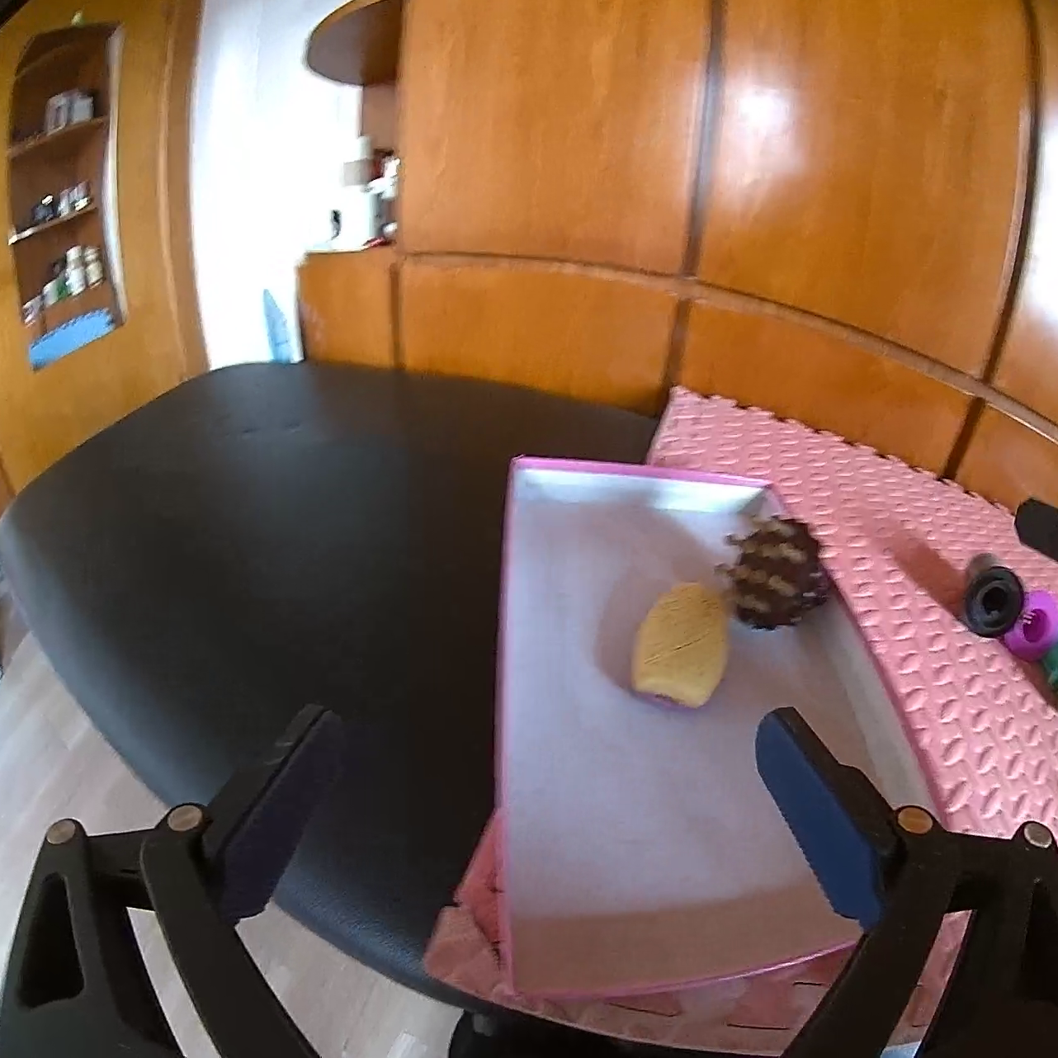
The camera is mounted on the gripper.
Depth of the box near column 507, row 645 from the viewer? Answer: 217 mm
Quick one: is the sponge near column 679, row 645 under 30 mm wide? (yes/no) Answer: no
In the actual world, the box near column 507, row 645 is how far from the sponge near column 679, row 645? Answer: 77 mm
